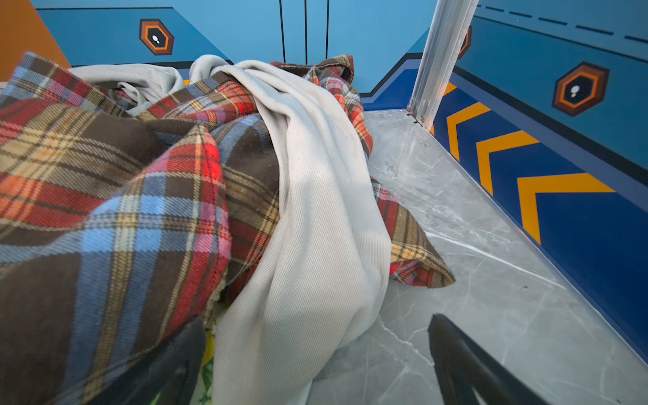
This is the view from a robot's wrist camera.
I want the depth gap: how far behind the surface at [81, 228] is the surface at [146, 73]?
6.3 in
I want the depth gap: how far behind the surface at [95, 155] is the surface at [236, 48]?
10.1 in
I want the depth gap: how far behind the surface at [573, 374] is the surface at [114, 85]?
2.7 in
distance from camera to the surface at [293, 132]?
5.4 in
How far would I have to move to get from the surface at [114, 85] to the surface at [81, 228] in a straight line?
8.8 in
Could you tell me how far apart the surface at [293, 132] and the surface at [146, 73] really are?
8.1 in
